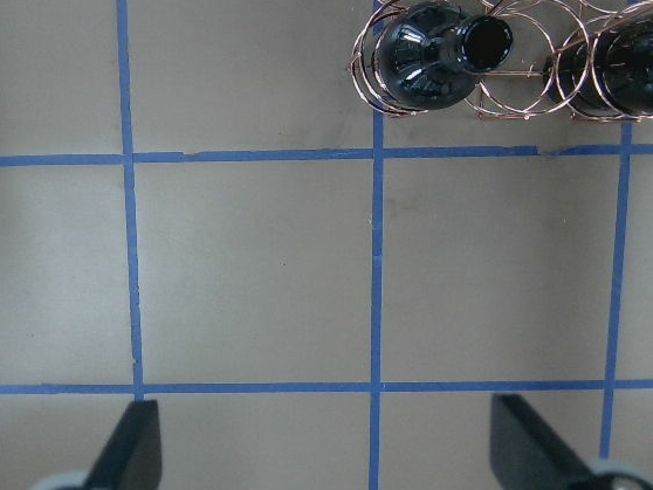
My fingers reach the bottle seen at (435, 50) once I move 8.1 cm to the right, 13.4 cm up and 18.5 cm forward.
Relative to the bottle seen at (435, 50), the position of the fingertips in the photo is lower.
